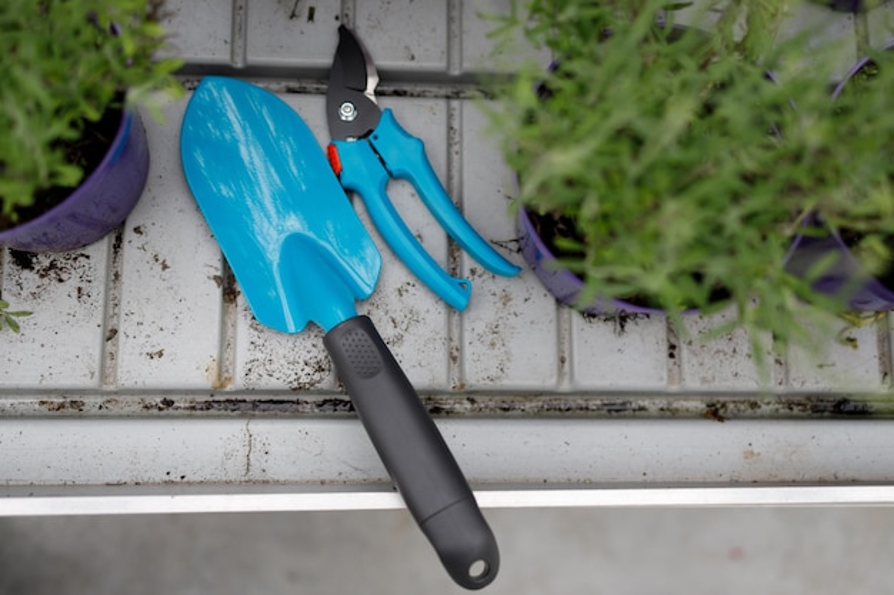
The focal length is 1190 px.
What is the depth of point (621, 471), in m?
0.725
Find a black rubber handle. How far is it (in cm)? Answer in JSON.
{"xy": [414, 454], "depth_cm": 65.6}
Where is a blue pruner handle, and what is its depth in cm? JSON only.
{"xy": [390, 221], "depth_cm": 71.5}
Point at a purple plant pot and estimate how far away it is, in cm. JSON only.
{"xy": [564, 276], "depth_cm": 66.8}
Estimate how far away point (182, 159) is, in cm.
71.7
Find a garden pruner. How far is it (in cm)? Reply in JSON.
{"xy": [386, 160], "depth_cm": 71.9}
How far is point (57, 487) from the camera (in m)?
0.699
